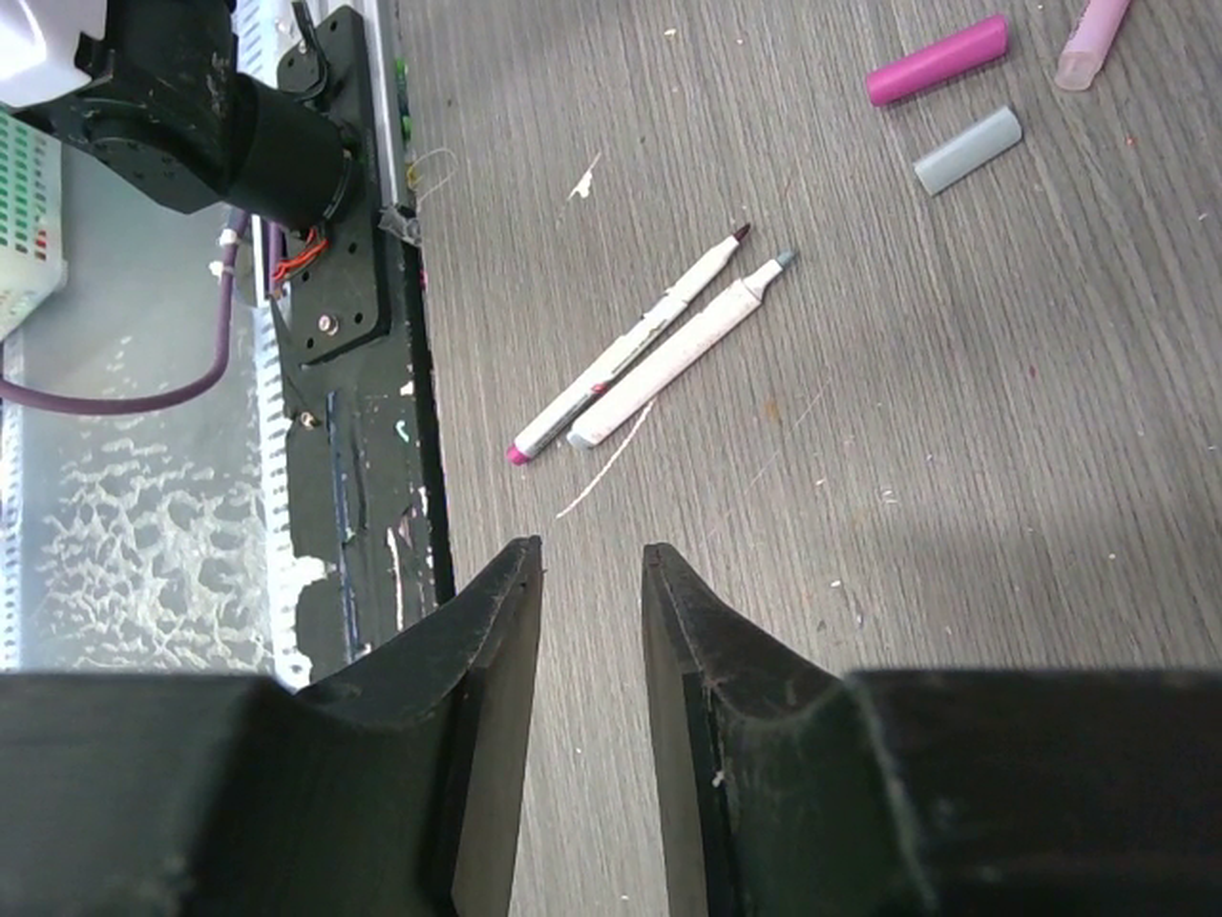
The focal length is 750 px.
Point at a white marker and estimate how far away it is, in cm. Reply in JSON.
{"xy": [739, 300], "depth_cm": 27.0}
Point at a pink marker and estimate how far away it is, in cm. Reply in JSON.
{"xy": [982, 42], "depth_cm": 22.8}
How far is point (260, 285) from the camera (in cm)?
44.9
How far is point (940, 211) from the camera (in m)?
0.242
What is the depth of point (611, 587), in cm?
29.7
